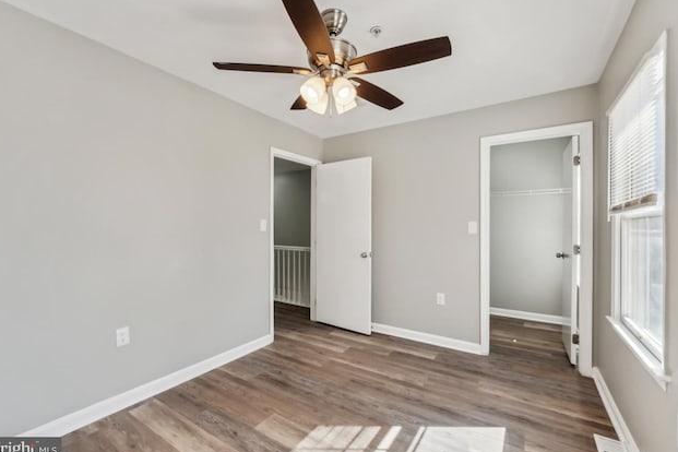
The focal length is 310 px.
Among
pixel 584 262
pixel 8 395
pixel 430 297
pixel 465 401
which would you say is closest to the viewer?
pixel 8 395

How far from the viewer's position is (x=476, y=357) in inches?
114

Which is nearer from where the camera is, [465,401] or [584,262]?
[465,401]

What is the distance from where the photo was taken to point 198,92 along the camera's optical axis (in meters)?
2.56

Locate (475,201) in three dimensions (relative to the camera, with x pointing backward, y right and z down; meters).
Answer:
(-3.01, 1.33, -0.24)

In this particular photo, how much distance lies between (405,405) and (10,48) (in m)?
3.17

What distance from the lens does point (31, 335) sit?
5.54 feet

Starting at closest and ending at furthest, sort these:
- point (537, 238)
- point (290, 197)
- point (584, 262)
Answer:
1. point (584, 262)
2. point (537, 238)
3. point (290, 197)

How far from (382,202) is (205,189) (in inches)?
75.3

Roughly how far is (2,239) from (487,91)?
3.47 m

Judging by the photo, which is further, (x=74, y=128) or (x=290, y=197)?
(x=290, y=197)

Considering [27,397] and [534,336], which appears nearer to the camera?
[27,397]

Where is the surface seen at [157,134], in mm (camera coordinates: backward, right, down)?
(-2272, -1353, -679)

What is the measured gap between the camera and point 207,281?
8.64 feet

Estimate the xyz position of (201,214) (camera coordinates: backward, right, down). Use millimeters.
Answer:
(-2572, -1163, -96)

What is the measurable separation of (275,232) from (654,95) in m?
5.29

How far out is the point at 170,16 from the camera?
175 cm

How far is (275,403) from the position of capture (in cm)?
213

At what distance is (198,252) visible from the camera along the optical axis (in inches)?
100

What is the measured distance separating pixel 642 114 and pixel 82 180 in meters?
3.15

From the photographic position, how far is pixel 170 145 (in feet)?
7.72

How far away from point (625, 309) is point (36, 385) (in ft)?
11.6

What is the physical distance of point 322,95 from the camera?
5.60ft
